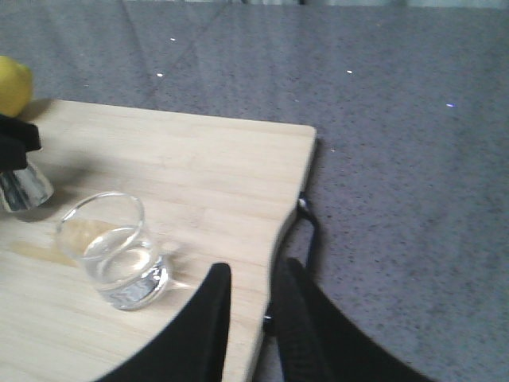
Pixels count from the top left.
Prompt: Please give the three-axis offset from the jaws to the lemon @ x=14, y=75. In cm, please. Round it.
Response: The move is 24 centimeters to the left, 3 centimeters up and 31 centimeters forward.

